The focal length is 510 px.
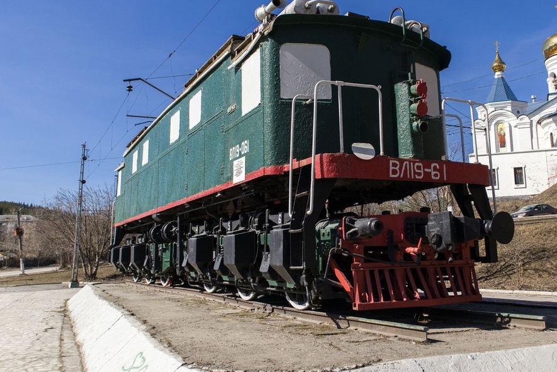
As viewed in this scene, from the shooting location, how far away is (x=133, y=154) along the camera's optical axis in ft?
52.5

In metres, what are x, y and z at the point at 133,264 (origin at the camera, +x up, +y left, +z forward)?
(-2.29, 4.26, 15.69)

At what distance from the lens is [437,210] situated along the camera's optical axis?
57.1ft

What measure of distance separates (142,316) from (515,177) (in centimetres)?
4310

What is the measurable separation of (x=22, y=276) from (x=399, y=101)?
139 feet

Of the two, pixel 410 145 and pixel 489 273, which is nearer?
pixel 410 145

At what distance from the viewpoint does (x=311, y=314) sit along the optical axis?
20.8 feet

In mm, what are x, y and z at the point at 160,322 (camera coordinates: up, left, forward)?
(-1674, 1441, 6557)

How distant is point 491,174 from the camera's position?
6389 mm

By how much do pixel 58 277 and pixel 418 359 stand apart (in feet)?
121

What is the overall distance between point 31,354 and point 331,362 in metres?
5.35

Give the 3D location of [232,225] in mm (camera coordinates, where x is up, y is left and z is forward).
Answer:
(-634, 748, 8582)

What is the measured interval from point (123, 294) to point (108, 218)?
24.3 m

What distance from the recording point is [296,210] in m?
5.95

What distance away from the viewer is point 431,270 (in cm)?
594

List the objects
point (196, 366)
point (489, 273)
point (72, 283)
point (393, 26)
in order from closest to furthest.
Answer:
point (196, 366)
point (393, 26)
point (489, 273)
point (72, 283)

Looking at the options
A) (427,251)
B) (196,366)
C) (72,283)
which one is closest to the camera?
(196,366)

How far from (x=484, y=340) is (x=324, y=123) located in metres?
3.12

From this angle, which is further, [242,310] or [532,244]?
[532,244]

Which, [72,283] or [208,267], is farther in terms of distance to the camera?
[72,283]

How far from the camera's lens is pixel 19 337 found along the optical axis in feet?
29.1

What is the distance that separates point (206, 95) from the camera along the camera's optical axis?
9.09 meters

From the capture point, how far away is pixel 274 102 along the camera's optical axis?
6431mm
